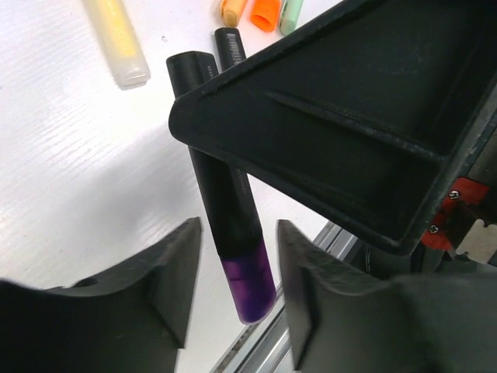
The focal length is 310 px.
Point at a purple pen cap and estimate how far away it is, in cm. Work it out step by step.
Location: (249, 275)
Edges: (230, 291), (272, 277)
Size in pixels = √((272 − 230)² + (291 − 277)²) = 44 px
Real size ≈ 1.7 cm
Distance from the camera = focal length × real size / size in pixels = 310 × 1.7 / 44 = 12.0 cm
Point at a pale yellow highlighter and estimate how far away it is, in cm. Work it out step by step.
Location: (109, 17)
Edges: (102, 46), (134, 33)
Size in pixels = √((134 − 102)² + (46 − 33)²) = 35 px
Real size ≈ 2.5 cm
Distance from the camera = focal length × real size / size in pixels = 310 × 2.5 / 35 = 22.1 cm
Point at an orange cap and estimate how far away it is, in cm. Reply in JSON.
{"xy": [265, 15], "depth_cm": 28.2}
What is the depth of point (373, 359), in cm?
4.5
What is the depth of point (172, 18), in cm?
24.9
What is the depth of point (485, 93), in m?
0.061
